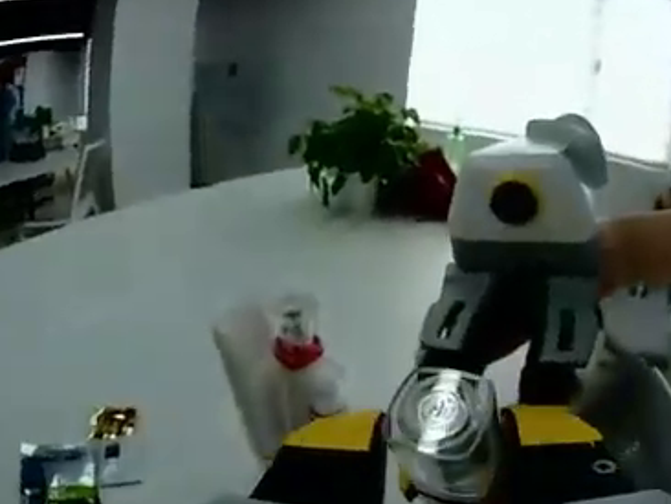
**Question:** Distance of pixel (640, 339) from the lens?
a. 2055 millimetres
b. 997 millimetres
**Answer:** b

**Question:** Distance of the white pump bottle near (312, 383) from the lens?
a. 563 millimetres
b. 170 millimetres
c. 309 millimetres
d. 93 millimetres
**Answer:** c

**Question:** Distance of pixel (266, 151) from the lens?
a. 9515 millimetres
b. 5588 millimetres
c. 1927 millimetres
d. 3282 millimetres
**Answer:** d

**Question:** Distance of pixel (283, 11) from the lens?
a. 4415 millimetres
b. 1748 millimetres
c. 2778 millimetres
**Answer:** c

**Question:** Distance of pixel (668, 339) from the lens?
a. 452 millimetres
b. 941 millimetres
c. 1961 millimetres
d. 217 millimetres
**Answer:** b

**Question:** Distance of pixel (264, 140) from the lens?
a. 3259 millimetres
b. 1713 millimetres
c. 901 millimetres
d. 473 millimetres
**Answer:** a

